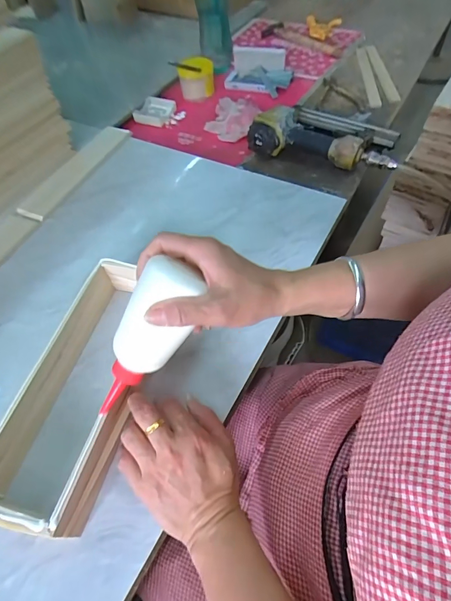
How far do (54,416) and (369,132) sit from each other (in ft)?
2.198

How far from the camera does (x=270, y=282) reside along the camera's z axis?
0.989 ft

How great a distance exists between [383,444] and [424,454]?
0.029 metres

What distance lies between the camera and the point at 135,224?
0.569m

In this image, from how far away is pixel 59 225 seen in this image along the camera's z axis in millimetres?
570

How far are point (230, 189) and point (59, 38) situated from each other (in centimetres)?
90.3

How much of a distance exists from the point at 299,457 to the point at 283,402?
0.314 ft

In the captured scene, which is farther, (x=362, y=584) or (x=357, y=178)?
(x=357, y=178)

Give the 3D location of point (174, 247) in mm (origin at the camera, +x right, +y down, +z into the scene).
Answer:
(-45, -46, 303)

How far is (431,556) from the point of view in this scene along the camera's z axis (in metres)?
0.142

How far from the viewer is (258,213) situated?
22.05 inches

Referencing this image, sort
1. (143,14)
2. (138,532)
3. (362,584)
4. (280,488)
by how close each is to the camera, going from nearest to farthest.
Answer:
1. (362,584)
2. (138,532)
3. (280,488)
4. (143,14)

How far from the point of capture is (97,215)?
58.4 centimetres

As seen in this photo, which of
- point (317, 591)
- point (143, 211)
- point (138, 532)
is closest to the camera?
point (317, 591)

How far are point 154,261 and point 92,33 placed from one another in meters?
1.199

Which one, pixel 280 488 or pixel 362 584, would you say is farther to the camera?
pixel 280 488

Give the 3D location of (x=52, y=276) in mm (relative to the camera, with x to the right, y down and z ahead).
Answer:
(-257, -36, 519)

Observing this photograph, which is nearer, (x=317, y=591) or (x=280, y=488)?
(x=317, y=591)

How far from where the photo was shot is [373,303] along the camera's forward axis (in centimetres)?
32.7

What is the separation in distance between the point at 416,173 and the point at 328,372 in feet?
1.347

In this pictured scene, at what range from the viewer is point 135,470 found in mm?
316

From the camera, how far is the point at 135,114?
777 mm

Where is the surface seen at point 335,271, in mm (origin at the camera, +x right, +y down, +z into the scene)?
(100, -27, 319)
